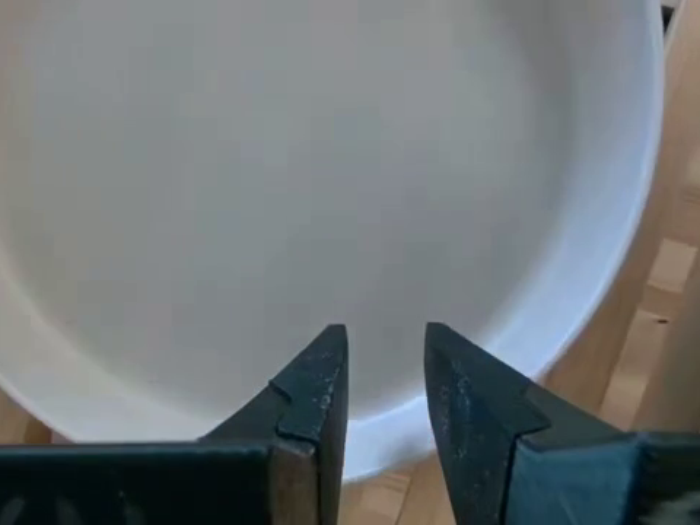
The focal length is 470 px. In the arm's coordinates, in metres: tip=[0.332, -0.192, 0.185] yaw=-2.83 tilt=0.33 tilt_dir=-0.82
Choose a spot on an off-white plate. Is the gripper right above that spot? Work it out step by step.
Off-white plate: at (390, 177)
Going straight down, the gripper lands at: (392, 323)
Offset right in the picture ≈ -0.001 m
Offset up in the picture ≈ 0.041 m
Picture right, in the arm's axes = (cos(yaw), sin(yaw)) = (cos(-2.83), sin(-2.83)) = (-0.952, -0.307)
Picture up, in the arm's axes = (-sin(yaw), cos(yaw)) = (0.307, -0.952)
Move = offset right * picture right + offset up * picture up = -0.001 * (-0.952, -0.307) + 0.041 * (0.307, -0.952) = (0.014, -0.039) m
Goal = tip + move = (0.332, -0.192) + (0.014, -0.039) = (0.346, -0.231) m
Distance to move = sqrt(0.014^2 + (-0.039)^2) = 0.041 m
Lined up (within 0.02 m)? 0.041 >= 0.02, so no
